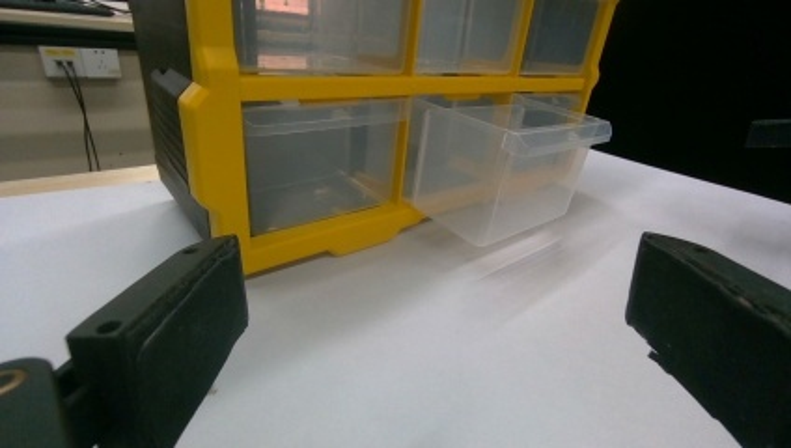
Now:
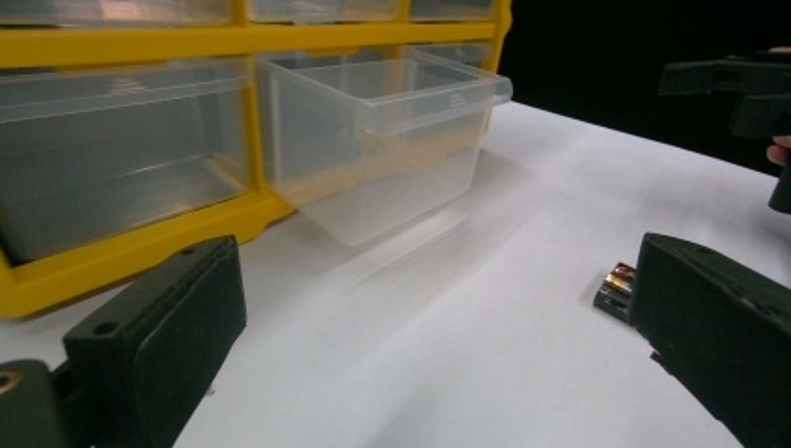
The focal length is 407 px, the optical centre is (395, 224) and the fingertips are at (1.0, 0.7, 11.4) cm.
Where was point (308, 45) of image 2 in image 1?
[448, 91]
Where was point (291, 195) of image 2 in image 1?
[426, 206]
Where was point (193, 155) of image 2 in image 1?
[339, 173]
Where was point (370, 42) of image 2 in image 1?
[489, 90]
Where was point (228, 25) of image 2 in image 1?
[399, 75]
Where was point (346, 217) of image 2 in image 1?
[477, 223]
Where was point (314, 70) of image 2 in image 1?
[458, 109]
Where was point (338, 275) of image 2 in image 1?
[462, 272]
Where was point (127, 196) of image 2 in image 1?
[303, 198]
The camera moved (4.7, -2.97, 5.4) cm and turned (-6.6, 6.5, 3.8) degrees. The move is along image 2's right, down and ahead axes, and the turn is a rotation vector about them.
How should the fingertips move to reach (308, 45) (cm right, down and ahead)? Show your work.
Same point in image 1: (448, 91)
Lens distortion: small
With the camera's turn undone = (448, 91) rotated by (6.6, -6.5, -3.8) degrees = (392, 36)
Shift in x = 392 - 308 = 84 px
Pixels from centre = 392 - 395 = -3 px
Depth = (focal length * move right - pixels from centre * move ahead) / shift = (407 * 4.7 - (-3) * 5.4) / 84 = (1912.9 - (-16.2)) / 84 = 1929.1 / 84 = 23.0 cm
Right of the camera = (x - centre x) * depth / focal length = (308 - 395) * 23.0 / 407 = -4.9 cm
Down from the camera = (y - centre y) * depth / focal length = (45 - 224) * 23.0 / 407 = -10.1 cm
From the fingertips = (right, down, depth) - fingertips = (-4.9, -10.1, 23.0) - (1.0, 0.7, 11.4) = (-5.9, -10.8, 11.6) cm
Would closing now pinch that exact spot? no
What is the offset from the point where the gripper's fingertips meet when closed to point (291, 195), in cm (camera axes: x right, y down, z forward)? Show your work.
Same point in image 1: (426, 206)
Lens distortion: small
With the camera's turn undone = (426, 206) rotated by (6.6, -6.5, -3.8) degrees = (377, 158)
Shift in x = 377 - 291 = 86 px
Pixels from centre = 377 - 395 = -18 px
Depth = (focal length * move right - pixels from centre * move ahead) / shift = (407 * 4.7 - (-18) * 5.4) / 86 = (1912.9 - (-97.2)) / 86 = 2010.1 / 86 = 23.4 cm
Right of the camera = (x - centre x) * depth / focal length = (291 - 395) * 23.4 / 407 = -6.0 cm
Down from the camera = (y - centre y) * depth / focal length = (195 - 224) * 23.4 / 407 = -1.7 cm
From the fingertips = (right, down, depth) - fingertips = (-6.0, -1.7, 23.4) - (1.0, 0.7, 11.4) = (-7.0, -2.4, 12.0) cm
Would closing now pinch that exact spot? no
